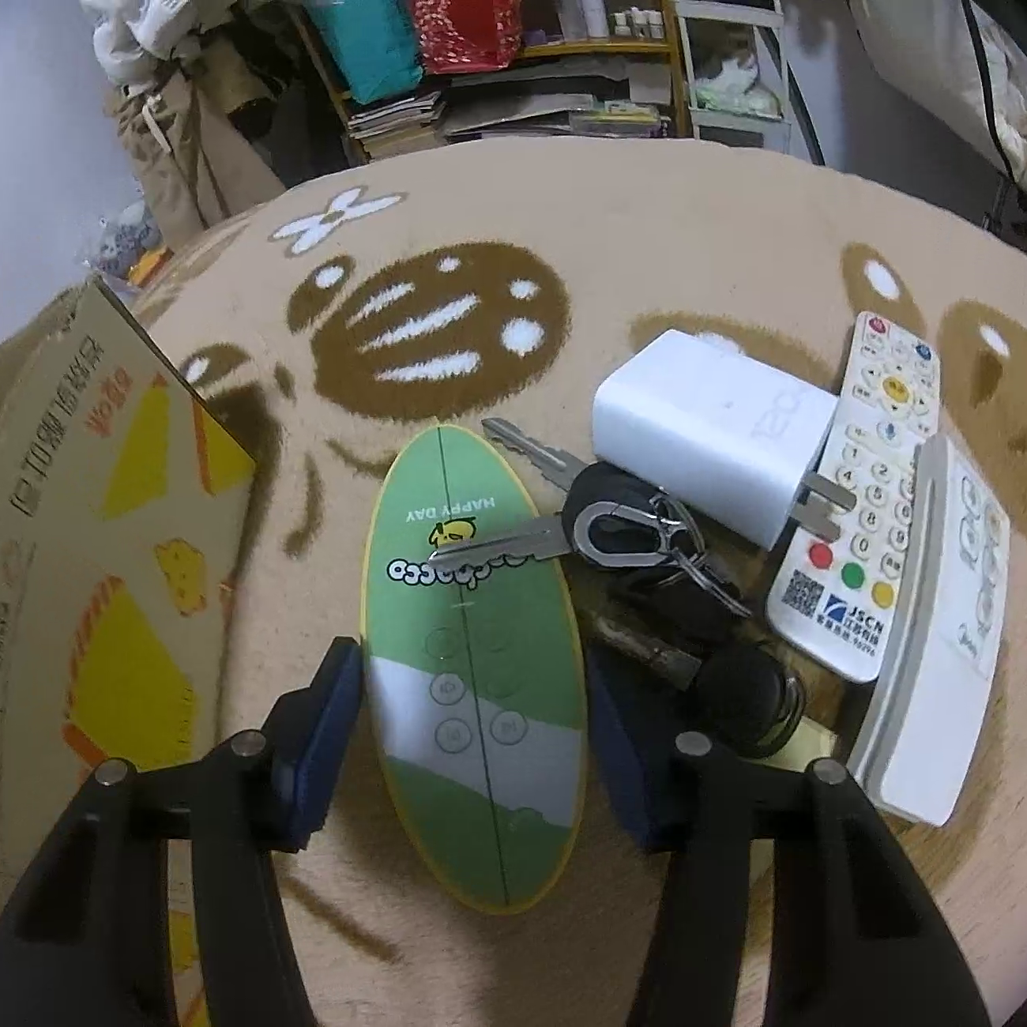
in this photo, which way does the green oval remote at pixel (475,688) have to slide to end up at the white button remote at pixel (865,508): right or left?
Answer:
right
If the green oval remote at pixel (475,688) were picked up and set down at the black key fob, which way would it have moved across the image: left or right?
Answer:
right
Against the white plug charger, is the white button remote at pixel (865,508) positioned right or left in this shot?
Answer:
right
